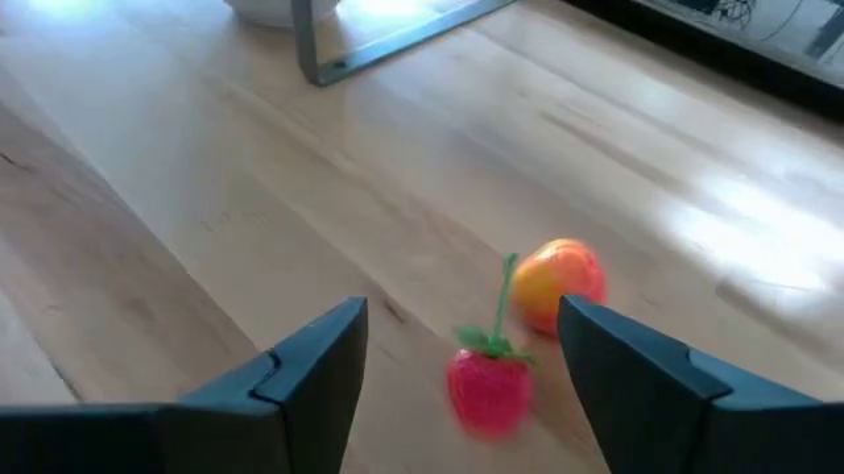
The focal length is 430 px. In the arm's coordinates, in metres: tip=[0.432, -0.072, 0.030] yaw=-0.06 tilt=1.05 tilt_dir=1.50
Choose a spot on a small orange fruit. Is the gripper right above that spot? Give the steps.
Small orange fruit: at (561, 282)
Where the gripper would land: (461, 353)
Offset right in the picture ~ 0.031 m
Offset up in the picture ~ 0.019 m
Picture right, in the arm's axes = (cos(yaw), sin(yaw)) = (cos(-0.06), sin(-0.06)) = (0.998, -0.060)
Picture up, in the arm's axes = (-sin(yaw), cos(yaw)) = (0.060, 0.998)
Move = offset right * picture right + offset up * picture up = 0.031 * (0.998, -0.060) + 0.019 * (0.060, 0.998) = (0.032, 0.017) m
Target = tip + move = (0.432, -0.072) + (0.032, 0.017) = (0.464, -0.055) m
Distance to move = sqrt(0.032**2 + 0.017**2) = 0.036 m
Lined up (within 0.02 m)? 0.036 >= 0.02, so no
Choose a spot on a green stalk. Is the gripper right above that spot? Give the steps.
Green stalk: at (501, 306)
Where the gripper would land: (461, 353)
Offset right in the picture ~ 0.017 m
Offset up in the picture ~ 0.023 m
Picture right, in the arm's axes = (cos(yaw), sin(yaw)) = (cos(-0.06), sin(-0.06)) = (0.998, -0.060)
Picture up, in the arm's axes = (-sin(yaw), cos(yaw)) = (0.060, 0.998)
Move = offset right * picture right + offset up * picture up = 0.017 * (0.998, -0.060) + 0.023 * (0.060, 0.998) = (0.018, 0.022) m
Target = tip + move = (0.432, -0.072) + (0.018, 0.022) = (0.450, -0.050) m
Distance to move = sqrt(0.018**2 + 0.022**2) = 0.028 m
Lined up (within 0.02 m)? 0.028 >= 0.02, so no
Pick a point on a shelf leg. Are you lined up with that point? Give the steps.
Shelf leg: at (310, 54)
Where the gripper would land: (461, 353)
Offset right in the picture ~ -0.071 m
Offset up in the picture ~ 0.153 m
Picture right, in the arm's axes = (cos(yaw), sin(yaw)) = (cos(-0.06), sin(-0.06)) = (0.998, -0.060)
Picture up, in the arm's axes = (-sin(yaw), cos(yaw)) = (0.060, 0.998)
Move = offset right * picture right + offset up * picture up = -0.071 * (0.998, -0.060) + 0.153 * (0.060, 0.998) = (-0.062, 0.157) m
Target = tip + move = (0.432, -0.072) + (-0.062, 0.157) = (0.370, 0.085) m
Distance to move = sqrt((-0.062)**2 + 0.157**2) = 0.169 m
Lined up (within 0.02 m)? 0.169 >= 0.02, so no
